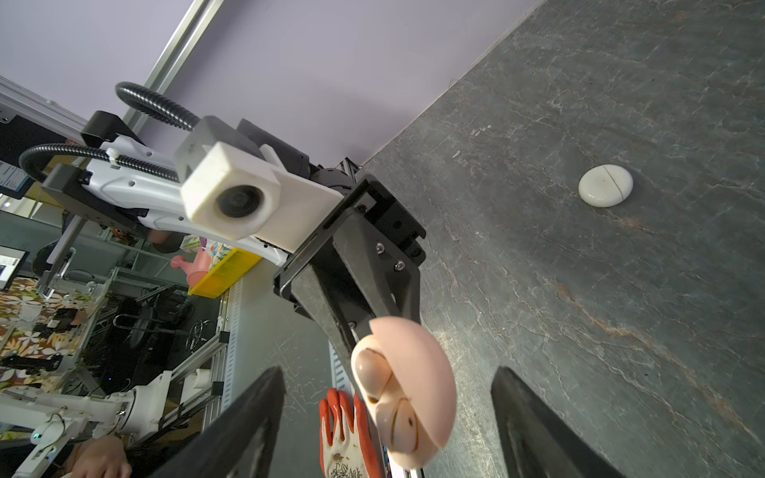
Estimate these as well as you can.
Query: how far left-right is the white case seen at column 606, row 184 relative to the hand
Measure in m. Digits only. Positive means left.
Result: -0.258
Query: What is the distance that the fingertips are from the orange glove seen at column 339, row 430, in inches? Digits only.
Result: 14.9
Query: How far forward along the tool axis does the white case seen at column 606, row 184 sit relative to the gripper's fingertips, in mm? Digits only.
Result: 236
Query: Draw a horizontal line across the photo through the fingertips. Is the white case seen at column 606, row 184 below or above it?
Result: above
